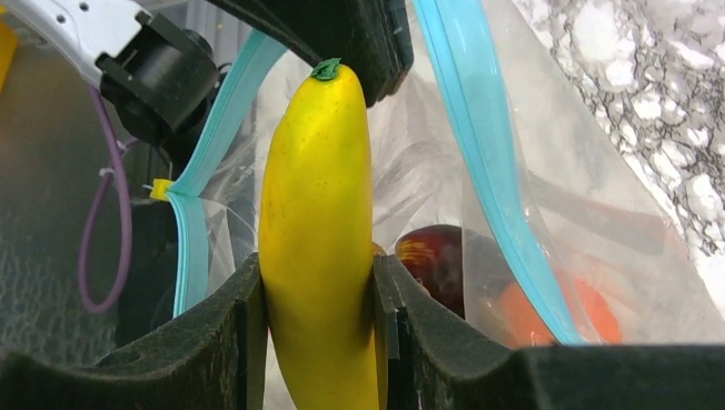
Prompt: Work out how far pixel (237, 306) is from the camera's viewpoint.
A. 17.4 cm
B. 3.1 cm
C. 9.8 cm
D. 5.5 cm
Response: C

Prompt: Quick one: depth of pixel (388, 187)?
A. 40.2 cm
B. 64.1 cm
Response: A

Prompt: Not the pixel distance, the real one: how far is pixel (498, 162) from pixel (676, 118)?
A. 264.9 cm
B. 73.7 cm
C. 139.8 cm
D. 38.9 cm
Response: D

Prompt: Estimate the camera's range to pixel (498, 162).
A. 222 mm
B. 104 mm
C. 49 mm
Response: B

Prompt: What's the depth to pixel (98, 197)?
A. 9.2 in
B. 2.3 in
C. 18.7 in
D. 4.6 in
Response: C

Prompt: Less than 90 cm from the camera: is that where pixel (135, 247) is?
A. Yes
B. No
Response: A

